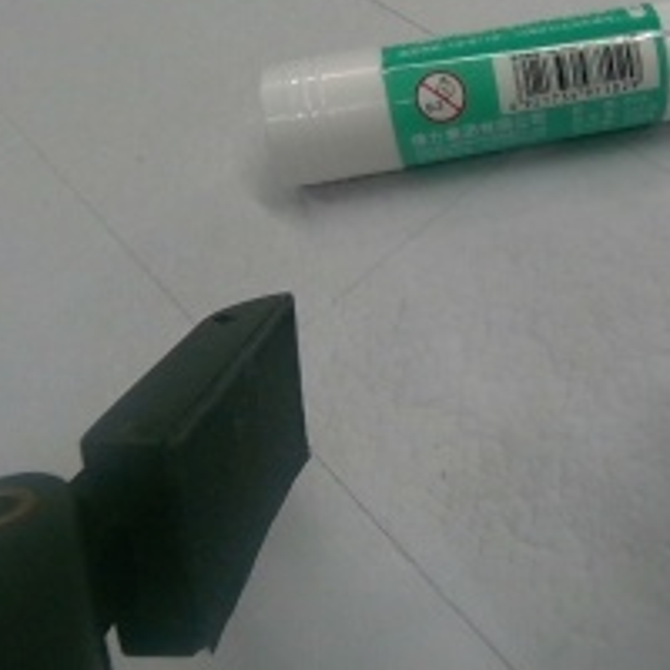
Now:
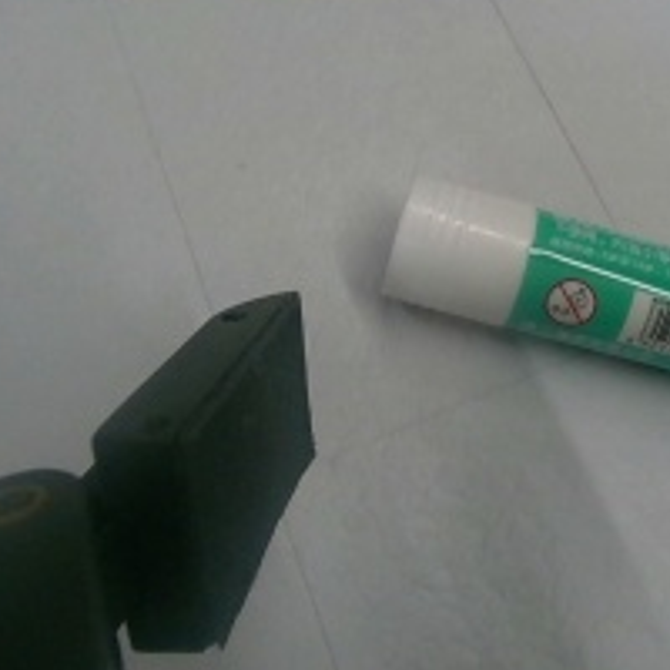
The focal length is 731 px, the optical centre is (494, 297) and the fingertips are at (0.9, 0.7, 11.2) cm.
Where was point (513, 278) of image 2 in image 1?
[379, 101]
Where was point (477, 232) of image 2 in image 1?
[329, 79]
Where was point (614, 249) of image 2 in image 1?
[458, 39]
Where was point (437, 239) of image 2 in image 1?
[297, 100]
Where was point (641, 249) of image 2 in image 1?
[485, 33]
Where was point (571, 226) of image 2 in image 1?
[413, 42]
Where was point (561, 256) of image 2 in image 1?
[412, 64]
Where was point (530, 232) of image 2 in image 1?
[378, 60]
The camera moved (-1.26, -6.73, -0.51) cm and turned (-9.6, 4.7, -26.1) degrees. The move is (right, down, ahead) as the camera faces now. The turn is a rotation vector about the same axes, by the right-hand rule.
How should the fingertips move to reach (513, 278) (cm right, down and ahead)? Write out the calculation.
Same point in image 1: (379, 101)
Lens distortion: small
Without the rotation = (379, 101) rotated by (9.6, -4.7, 26.1) degrees = (444, -85)
Parallax in y = -85 − 278 = -363 px
Pixels from centre = -85 − 297 = -382 px
Depth = (focal length × move down − pixels from centre × move ahead) ÷ parallax = (731 × (-6.73) − (-382) × (-0.51)) ÷ (-363) = (-4919.63 − 194.82) ÷ (-363) = -5114.45 ÷ (-363) = 14.1 cm
Right of the camera = (x − centre x) × depth ÷ focal length = (513 − 494) × 14.1 ÷ 731 = 0.4 cm
Down from the camera = (y − centre y) × depth ÷ focal length = (278 − 297) × 14.1 ÷ 731 = -0.4 cm
Offset = (right, down, depth) − fingertips = (0.4, -0.4, 14.1) − (0.9, 0.7, 11.2) = (-0.5, -1.1, 2.9) cm
Is that point where the fingertips would close? no
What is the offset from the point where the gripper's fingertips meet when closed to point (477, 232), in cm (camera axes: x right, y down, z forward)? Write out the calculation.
Same point in image 1: (329, 79)
Lens distortion: small
Without the rotation = (329, 79) rotated by (9.6, -4.7, 26.1) degrees = (405, -135)
Parallax in y = -135 − 232 = -367 px
Pixels from centre = -135 − 297 = -432 px
Depth = (focal length × move down − pixels from centre × move ahead) ÷ parallax = (731 × (-6.73) − (-432) × (-0.51)) ÷ (-367) = (-4919.63 − 220.32) ÷ (-367) = -5139.95 ÷ (-367) = 14.0 cm
Right of the camera = (x − centre x) × depth ÷ focal length = (477 − 494) × 14.0 ÷ 731 = -0.3 cm
Down from the camera = (y − centre y) × depth ÷ focal length = (232 − 297) × 14.0 ÷ 731 = -1.2 cm
Offset = (right, down, depth) − fingertips = (-0.3, -1.2, 14.0) − (0.9, 0.7, 11.2) = (-1.2, -1.9, 2.8) cm
Is that point where the fingertips would close? no
